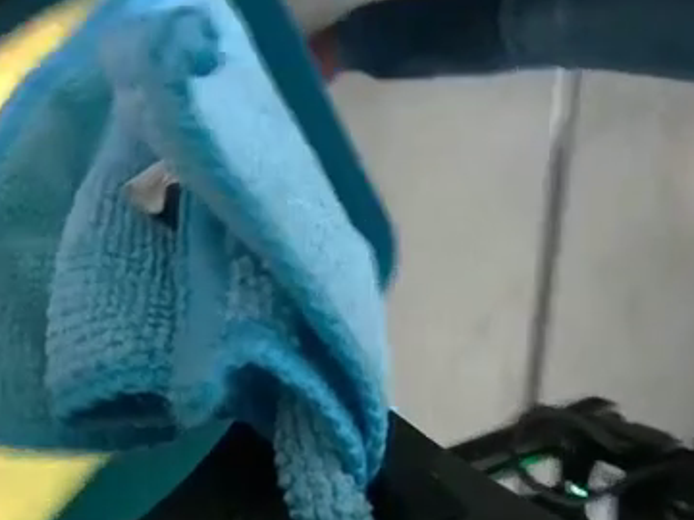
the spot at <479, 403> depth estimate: 1.462 m
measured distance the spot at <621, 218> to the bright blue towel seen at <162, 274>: 1.750 m
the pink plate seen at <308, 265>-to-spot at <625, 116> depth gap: Not in this picture
